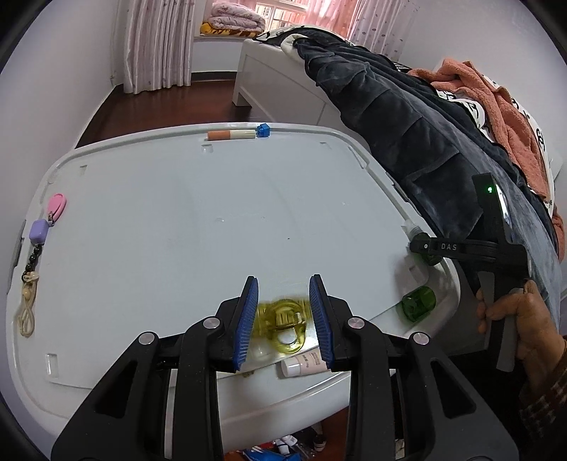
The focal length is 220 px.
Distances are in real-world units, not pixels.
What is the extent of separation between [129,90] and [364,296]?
1973 millimetres

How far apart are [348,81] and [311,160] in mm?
278

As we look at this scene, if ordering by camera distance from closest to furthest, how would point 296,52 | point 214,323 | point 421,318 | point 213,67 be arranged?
point 214,323, point 421,318, point 296,52, point 213,67

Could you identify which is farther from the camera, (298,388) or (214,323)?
(298,388)

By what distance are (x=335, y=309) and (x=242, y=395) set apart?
0.412 ft

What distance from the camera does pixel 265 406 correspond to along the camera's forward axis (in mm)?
136

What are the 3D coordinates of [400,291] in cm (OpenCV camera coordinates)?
(14.3, 7.5, 23.7)

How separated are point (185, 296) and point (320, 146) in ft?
1.136

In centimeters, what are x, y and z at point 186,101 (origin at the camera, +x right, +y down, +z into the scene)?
(-68.5, -89.2, 121.0)

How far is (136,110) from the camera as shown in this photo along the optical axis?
3.456 feet

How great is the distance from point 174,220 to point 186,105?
4.471 feet

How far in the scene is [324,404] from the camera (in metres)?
0.145

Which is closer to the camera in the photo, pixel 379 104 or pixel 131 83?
pixel 379 104

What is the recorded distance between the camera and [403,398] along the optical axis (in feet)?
0.161

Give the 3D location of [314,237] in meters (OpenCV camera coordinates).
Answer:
(0.035, 0.007, 0.258)

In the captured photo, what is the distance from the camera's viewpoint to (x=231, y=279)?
0.664ft

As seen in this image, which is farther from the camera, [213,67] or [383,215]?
[213,67]

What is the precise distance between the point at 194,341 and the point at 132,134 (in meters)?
0.391

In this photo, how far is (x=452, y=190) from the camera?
30.0cm

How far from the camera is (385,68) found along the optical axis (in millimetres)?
485

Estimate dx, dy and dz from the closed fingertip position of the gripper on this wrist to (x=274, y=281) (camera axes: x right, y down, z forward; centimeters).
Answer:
(-1.0, 1.5, 8.1)

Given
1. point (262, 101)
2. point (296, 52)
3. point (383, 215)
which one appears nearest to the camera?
point (383, 215)

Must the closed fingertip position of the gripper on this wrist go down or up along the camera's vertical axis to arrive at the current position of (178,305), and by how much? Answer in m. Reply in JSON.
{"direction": "down", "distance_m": 0.032}

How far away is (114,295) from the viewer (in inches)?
6.15

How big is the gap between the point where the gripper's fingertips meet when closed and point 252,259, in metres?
0.097

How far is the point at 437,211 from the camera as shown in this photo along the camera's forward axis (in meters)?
0.322

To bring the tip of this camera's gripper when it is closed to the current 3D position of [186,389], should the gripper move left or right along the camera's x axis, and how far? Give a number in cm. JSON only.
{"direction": "left", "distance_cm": 2.7}
